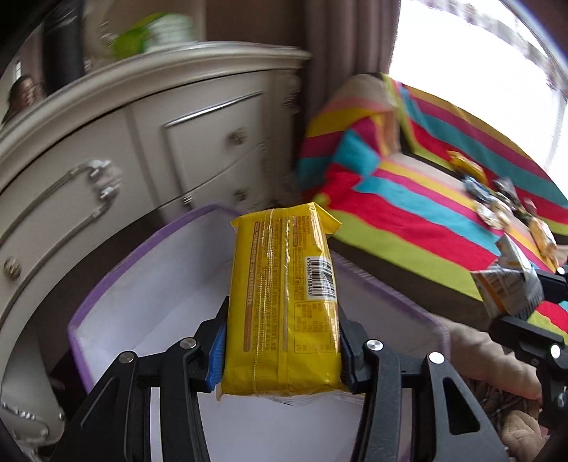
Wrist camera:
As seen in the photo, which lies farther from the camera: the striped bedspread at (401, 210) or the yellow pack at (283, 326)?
the striped bedspread
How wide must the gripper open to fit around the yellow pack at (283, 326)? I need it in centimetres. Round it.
5 cm
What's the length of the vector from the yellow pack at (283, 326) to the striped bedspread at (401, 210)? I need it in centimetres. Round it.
27 cm
